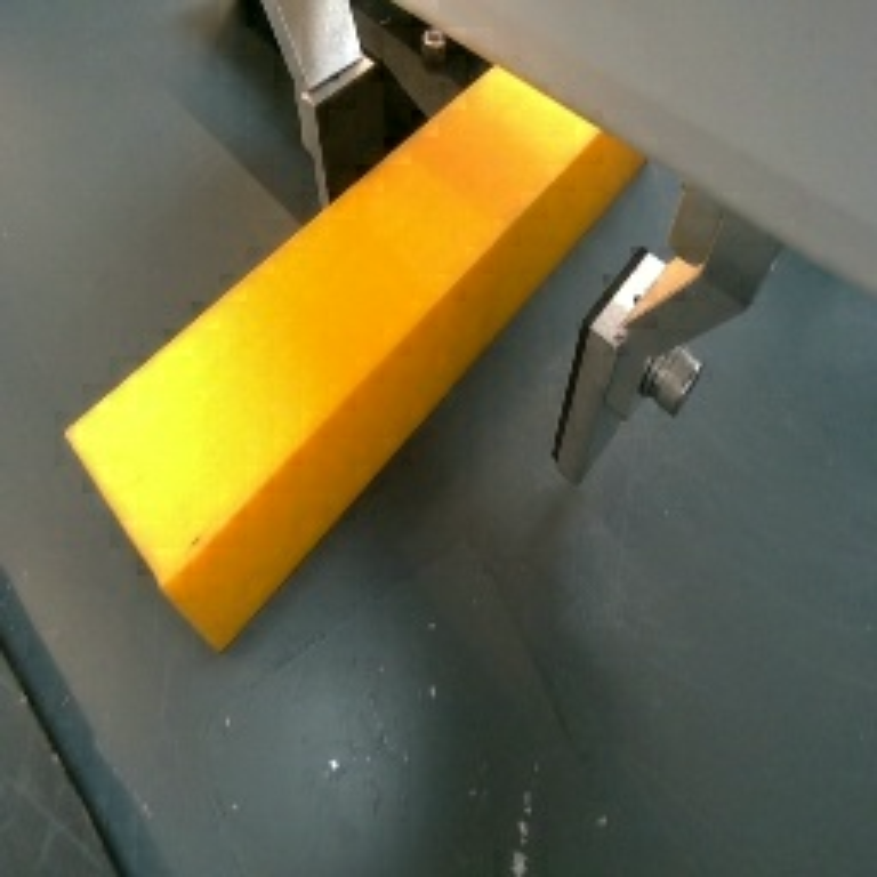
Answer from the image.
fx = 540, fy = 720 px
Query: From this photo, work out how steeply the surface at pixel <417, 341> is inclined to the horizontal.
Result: 89 degrees
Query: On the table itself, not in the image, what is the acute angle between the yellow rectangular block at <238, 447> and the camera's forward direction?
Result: 39 degrees
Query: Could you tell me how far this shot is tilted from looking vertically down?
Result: 31 degrees
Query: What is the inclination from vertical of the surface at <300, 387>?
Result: 90 degrees
